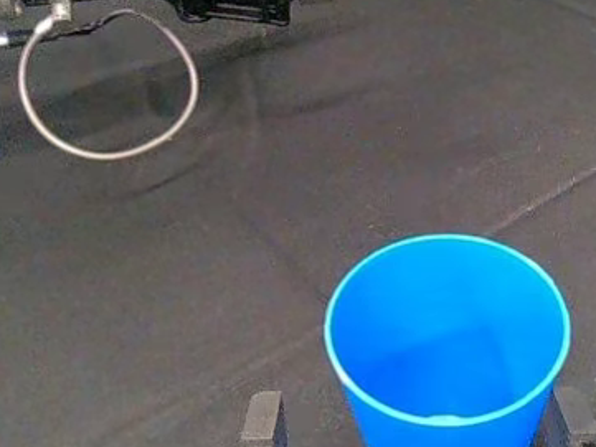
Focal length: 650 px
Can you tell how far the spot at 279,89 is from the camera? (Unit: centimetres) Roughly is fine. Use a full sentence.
In this image, the depth of the spot at 279,89 is roughly 43 centimetres.
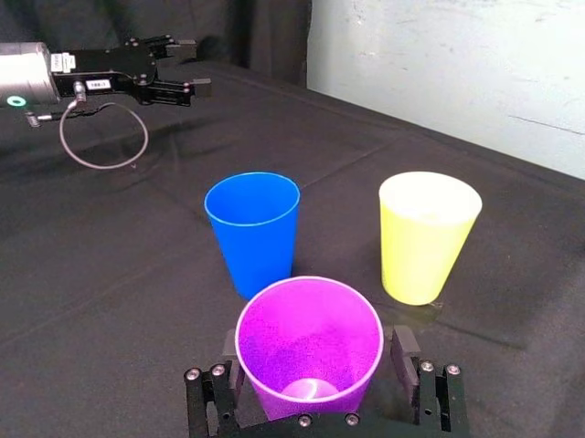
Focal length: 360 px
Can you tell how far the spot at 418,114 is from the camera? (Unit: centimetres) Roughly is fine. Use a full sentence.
In this image, the depth of the spot at 418,114 is roughly 81 centimetres.
